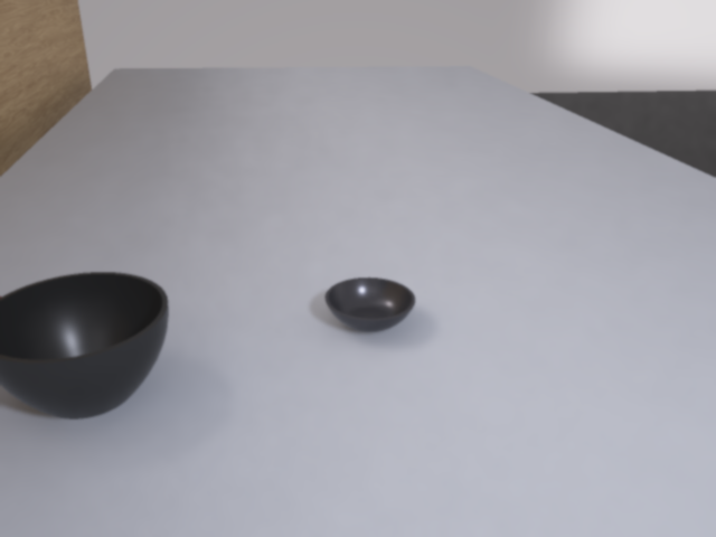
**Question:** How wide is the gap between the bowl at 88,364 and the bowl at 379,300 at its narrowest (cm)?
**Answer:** 13.4

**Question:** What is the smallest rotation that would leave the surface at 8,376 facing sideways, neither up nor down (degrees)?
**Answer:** 11

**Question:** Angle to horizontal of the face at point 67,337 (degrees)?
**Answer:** 59

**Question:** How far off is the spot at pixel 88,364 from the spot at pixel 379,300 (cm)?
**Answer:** 26.6

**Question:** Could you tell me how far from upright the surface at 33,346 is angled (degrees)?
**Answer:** 29

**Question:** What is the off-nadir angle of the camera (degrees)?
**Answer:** 64

